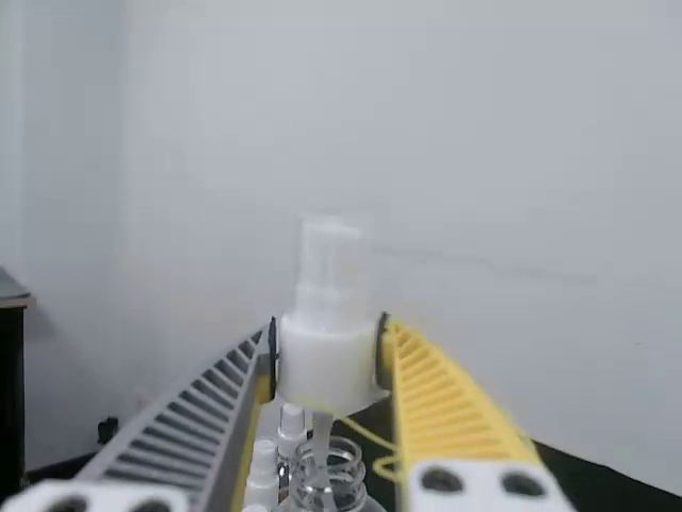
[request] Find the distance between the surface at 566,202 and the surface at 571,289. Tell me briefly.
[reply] distance from the surface at 566,202 to the surface at 571,289 is roughly 11.3 cm
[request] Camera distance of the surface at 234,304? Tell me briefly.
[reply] The z-distance from the camera to the surface at 234,304 is 108.0 cm.
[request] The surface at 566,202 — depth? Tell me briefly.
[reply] The surface at 566,202 sits 62.0 cm from the camera.
